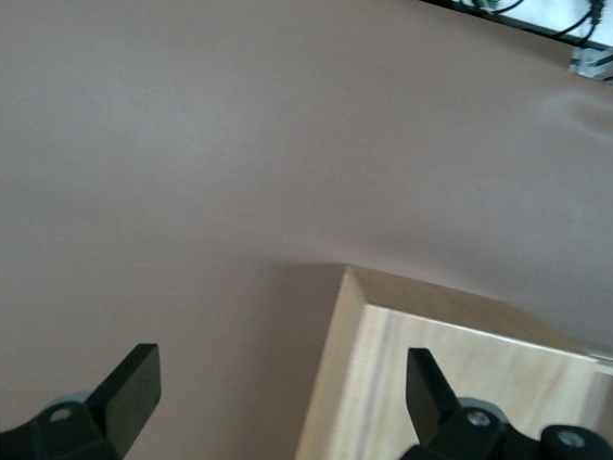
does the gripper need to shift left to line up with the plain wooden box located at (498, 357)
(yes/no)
No.

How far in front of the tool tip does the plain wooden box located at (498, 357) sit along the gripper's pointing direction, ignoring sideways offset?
10.8 inches.

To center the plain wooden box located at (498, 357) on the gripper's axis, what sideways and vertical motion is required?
Right 8.3 inches; down 4.6 inches.

